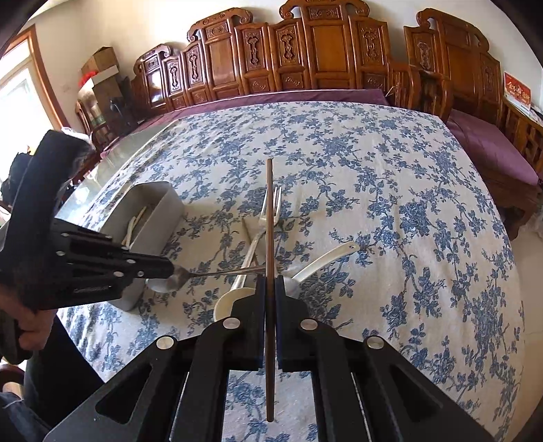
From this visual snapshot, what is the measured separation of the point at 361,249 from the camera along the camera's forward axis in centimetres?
23.0

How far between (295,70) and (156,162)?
1001mm

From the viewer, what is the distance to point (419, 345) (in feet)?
0.47

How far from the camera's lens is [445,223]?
0.730ft

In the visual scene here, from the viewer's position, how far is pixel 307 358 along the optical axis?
6.3 cm

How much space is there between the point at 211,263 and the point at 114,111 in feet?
6.50

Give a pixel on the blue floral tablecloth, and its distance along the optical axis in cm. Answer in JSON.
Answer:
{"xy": [391, 203], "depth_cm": 26.3}

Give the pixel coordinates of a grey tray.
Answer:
(156, 196)

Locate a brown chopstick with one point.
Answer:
[269, 210]

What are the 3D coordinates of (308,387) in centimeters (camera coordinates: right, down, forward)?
(3.4, 14.7, 14.5)

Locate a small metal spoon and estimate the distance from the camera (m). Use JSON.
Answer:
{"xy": [176, 276], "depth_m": 0.189}

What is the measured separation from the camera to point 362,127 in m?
0.42

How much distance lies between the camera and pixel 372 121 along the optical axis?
1.440 feet

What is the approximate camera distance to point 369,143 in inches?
14.65

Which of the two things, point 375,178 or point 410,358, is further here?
point 375,178

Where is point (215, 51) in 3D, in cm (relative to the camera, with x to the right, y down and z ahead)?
(-37.6, -116.3, 106.9)

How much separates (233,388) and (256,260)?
0.15 m

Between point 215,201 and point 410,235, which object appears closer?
point 410,235

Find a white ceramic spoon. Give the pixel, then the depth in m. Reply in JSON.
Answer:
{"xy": [333, 258], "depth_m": 0.204}

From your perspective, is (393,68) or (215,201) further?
(393,68)

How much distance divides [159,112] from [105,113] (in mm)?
540

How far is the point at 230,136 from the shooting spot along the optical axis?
49.8 cm
